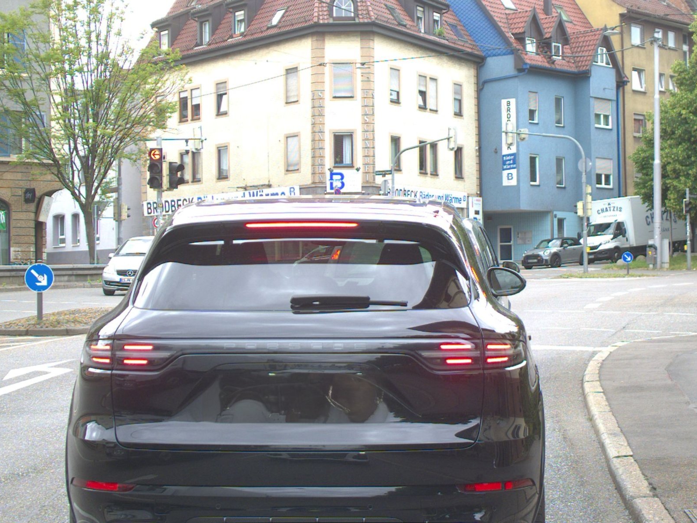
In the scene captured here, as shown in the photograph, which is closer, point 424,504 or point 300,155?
point 424,504

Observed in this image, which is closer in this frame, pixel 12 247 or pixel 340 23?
pixel 12 247

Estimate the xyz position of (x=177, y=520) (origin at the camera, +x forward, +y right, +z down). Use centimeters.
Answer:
(558, -64, 96)

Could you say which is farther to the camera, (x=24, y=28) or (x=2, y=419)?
(x=24, y=28)

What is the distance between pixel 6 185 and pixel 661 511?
5095 cm

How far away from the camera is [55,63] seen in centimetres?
5219

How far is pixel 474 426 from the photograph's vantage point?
5537mm

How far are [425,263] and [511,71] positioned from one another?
7402 cm

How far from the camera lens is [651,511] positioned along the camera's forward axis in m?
7.74

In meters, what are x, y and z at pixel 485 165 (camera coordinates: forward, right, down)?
(78.03, 7.15, -4.99)

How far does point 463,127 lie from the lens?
7600cm

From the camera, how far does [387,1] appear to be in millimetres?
70721

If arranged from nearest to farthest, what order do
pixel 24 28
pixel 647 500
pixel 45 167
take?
pixel 647 500 → pixel 24 28 → pixel 45 167

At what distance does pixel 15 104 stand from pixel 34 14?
13.6ft

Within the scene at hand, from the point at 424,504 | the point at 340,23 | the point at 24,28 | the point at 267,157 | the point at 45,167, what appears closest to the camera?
the point at 424,504

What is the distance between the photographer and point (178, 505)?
5.54 metres

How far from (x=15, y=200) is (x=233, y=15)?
2275 cm

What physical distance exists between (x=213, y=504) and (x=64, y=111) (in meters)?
53.9

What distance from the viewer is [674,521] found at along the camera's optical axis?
7.50 m

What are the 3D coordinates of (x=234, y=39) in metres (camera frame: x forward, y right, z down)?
(74.82, -5.73, -11.09)

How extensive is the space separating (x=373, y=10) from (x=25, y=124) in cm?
1901

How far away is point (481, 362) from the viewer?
5.66m

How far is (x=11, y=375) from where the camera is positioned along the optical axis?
1523 cm
